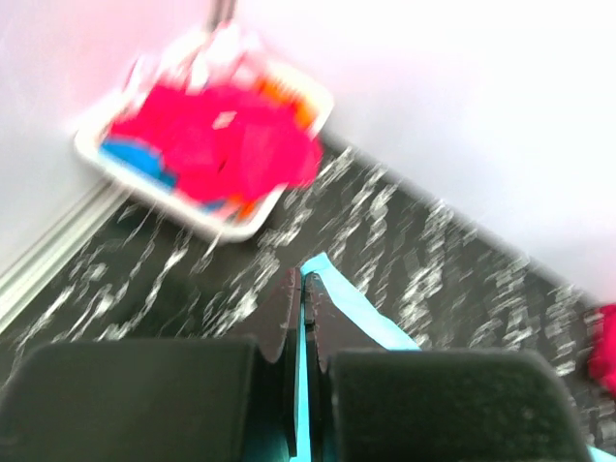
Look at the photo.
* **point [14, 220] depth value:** 44.7 cm.
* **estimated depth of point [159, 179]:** 51.7 cm.
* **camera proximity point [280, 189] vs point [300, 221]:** Point [280, 189].
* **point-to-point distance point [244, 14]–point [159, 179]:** 34.8 cm.
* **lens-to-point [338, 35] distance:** 62.0 cm.
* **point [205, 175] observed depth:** 52.5 cm.
